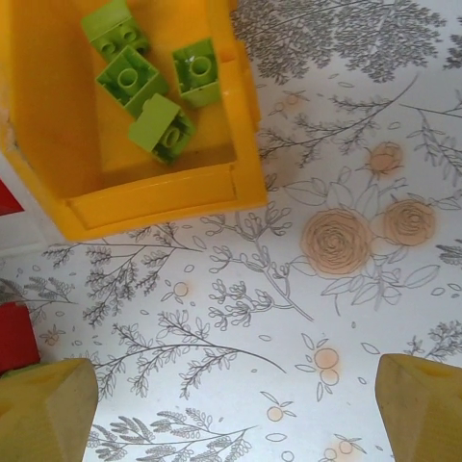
Query: how far ahead along the gripper direction is the orange-yellow bin near (161, 207)
Tell me briefly.
Result: About 12.1cm, forward only.
Query: right shift needed to reach the orange-yellow bin near (161, 207)? True or false?
Result: False.
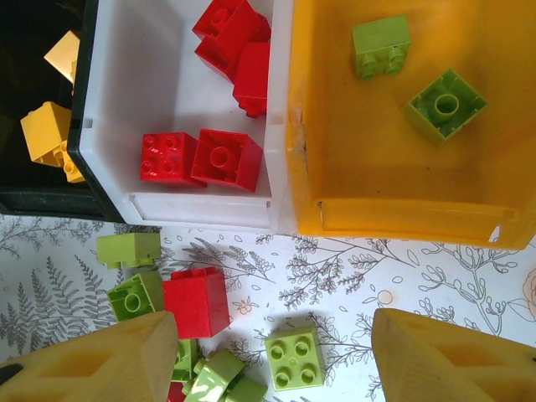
Query: how far ahead along the gripper direction is the orange-yellow plastic bin near (335, 167)
Tell me briefly.
Result: About 14.1cm, forward only.
Query: right shift needed to reach the orange-yellow plastic bin near (335, 167)? True or false?
Result: True.
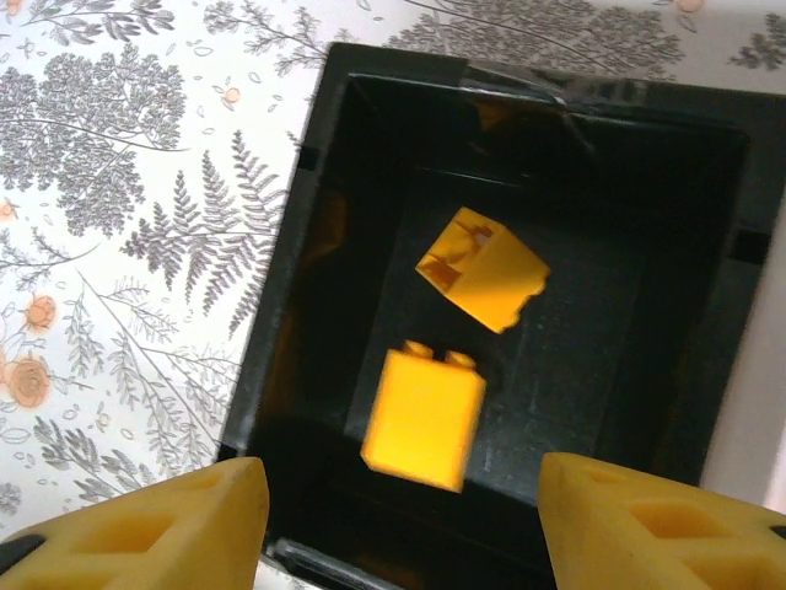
Query: how far ahead along the gripper direction is the black bin near (301, 320)
Tell me briefly.
Result: About 6.1cm, forward only.
Query: right shift needed to reach the black bin near (301, 320)? True or false?
Result: False.
